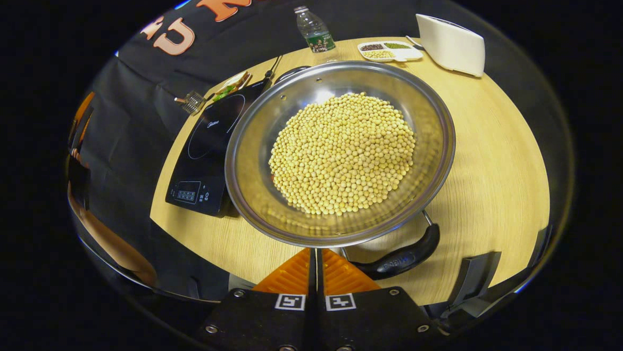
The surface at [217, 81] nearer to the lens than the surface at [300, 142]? no
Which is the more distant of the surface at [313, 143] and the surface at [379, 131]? the surface at [313, 143]
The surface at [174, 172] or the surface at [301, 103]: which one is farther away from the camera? the surface at [174, 172]
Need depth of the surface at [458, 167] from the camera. ~15.3 cm
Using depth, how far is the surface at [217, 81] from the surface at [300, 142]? ~85.1 cm
